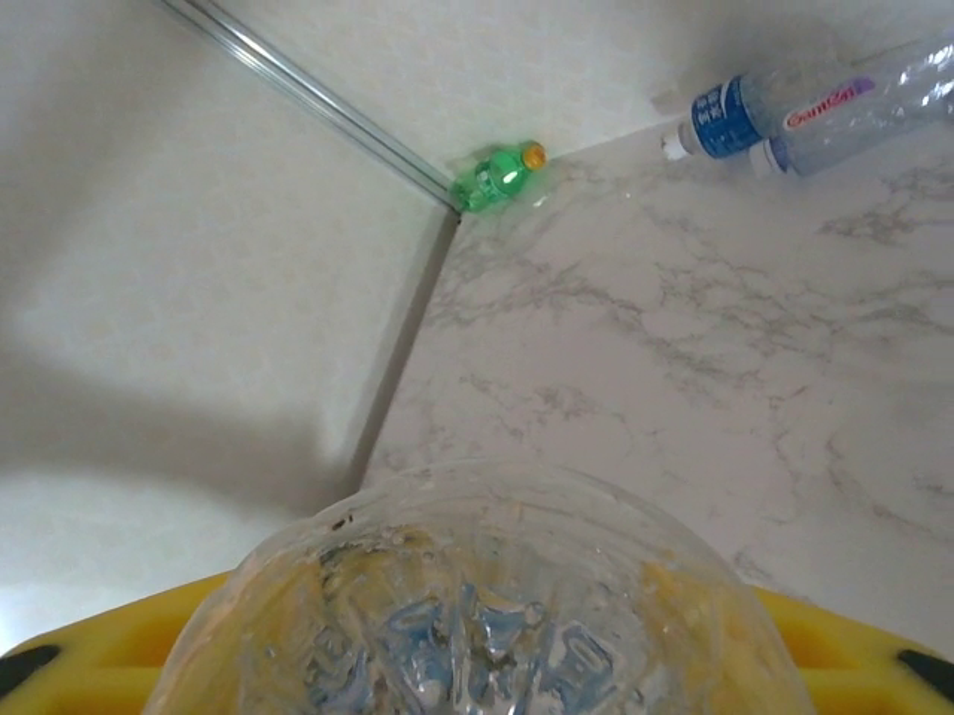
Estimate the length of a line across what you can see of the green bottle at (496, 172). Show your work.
Actual span ≈ 6.1 cm
Opposite edges: (487, 159), (513, 195)
Span in the image = √((513 − 487)² + (195 − 159)²) = 44 px
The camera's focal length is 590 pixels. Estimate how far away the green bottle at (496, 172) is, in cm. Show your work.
Distance from the camera = focal length × actual span ÷ span in the image = 590 × 6.1 ÷ 44 = 81.8 cm
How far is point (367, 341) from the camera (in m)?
0.920
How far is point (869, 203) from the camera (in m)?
0.452
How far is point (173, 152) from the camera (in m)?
0.736
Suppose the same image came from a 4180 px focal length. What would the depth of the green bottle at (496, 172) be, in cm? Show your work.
Distance from the camera = focal length × actual span ÷ span in the image = 4180 × 6.1 ÷ 44 = 579.5 cm
